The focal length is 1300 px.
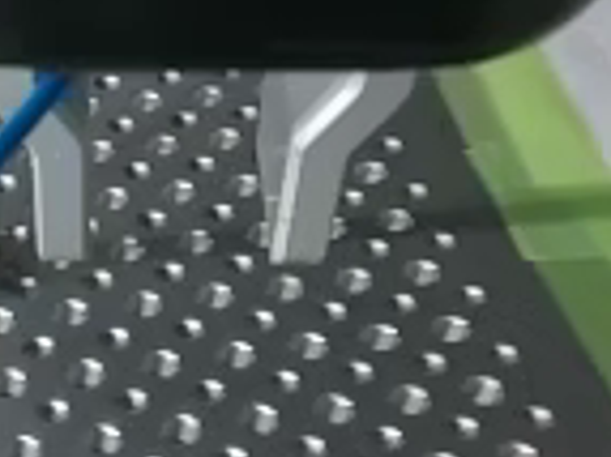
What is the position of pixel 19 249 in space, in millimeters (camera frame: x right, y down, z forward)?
(-78, 6, 350)

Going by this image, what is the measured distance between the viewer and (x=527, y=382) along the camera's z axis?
352 mm

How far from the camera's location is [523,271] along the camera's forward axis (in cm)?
38.0

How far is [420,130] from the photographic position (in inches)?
16.32

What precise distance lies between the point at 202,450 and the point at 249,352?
35 millimetres

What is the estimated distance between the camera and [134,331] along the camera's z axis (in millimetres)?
339

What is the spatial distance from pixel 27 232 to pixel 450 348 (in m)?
0.118

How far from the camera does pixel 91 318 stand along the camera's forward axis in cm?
33.9

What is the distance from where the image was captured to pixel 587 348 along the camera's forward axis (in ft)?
1.197

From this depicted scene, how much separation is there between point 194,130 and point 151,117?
0.046 feet

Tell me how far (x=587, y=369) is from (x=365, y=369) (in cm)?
5.9

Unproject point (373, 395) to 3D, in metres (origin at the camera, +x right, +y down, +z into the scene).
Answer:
(0.017, 0.042, 0.340)

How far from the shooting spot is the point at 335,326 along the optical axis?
1.158ft

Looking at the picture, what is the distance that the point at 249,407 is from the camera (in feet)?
1.083

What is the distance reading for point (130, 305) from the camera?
34.8 centimetres

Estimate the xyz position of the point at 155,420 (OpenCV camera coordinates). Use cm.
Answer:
(-3.7, 4.8, 32.1)
